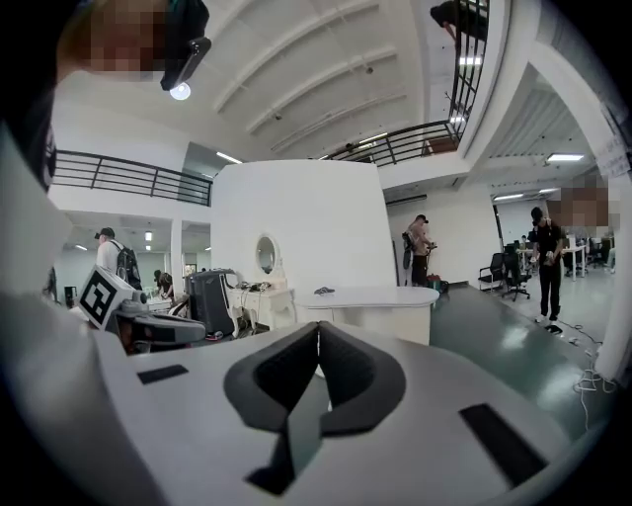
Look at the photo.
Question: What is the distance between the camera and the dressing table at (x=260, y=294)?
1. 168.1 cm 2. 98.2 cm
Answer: 1

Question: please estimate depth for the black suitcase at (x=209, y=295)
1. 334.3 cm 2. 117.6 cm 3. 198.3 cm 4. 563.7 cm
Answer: 3

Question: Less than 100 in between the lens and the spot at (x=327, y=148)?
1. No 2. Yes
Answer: 1

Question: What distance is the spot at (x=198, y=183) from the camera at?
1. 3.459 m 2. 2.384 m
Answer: 1

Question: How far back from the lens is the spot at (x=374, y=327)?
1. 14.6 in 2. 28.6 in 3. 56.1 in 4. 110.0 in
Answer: 3

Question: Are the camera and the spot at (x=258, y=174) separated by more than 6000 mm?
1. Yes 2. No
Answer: 2

